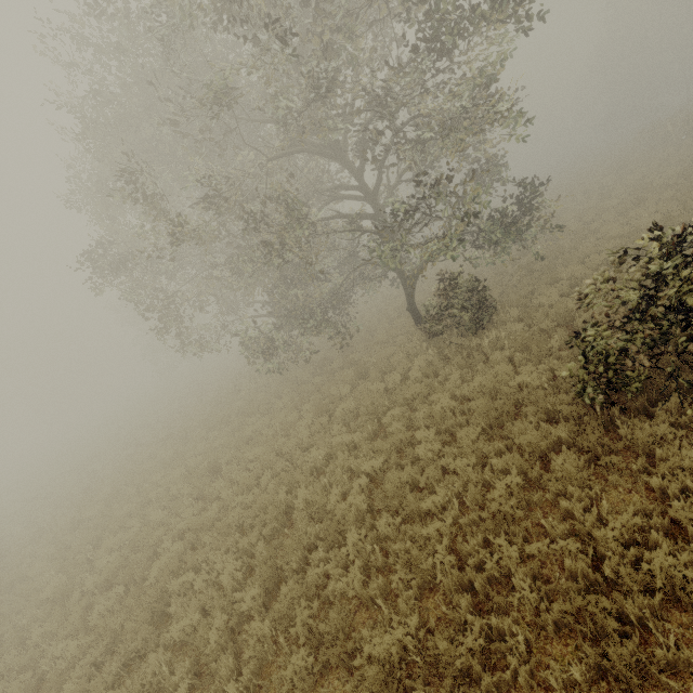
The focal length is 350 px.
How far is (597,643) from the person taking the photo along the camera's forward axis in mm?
3865

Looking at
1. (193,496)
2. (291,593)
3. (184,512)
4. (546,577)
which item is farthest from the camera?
(193,496)

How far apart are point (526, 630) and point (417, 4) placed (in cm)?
1227

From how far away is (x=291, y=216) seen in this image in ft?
34.1

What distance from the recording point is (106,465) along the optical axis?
811 inches

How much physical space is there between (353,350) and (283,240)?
7209mm

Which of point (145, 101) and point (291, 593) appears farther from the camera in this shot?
point (145, 101)

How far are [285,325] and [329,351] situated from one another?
9.58ft

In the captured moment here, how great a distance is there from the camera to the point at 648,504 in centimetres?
469

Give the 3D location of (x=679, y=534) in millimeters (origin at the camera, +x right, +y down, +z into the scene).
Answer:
(4223, 2383, 4395)

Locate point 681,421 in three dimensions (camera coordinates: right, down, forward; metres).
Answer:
(5.35, 1.20, 5.54)

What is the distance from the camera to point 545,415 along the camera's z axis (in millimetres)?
7191

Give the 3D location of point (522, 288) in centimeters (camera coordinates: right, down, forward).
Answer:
(688, -227, 1355)

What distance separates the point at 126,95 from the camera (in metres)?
14.2

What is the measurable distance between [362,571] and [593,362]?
5451 millimetres

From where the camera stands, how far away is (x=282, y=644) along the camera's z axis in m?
5.27

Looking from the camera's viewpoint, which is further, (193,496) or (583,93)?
(583,93)

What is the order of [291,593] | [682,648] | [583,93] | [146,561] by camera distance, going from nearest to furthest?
1. [682,648]
2. [291,593]
3. [146,561]
4. [583,93]

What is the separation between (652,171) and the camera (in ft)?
66.1

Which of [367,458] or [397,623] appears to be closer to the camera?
[397,623]

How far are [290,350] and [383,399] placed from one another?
648 cm

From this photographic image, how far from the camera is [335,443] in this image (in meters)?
9.95
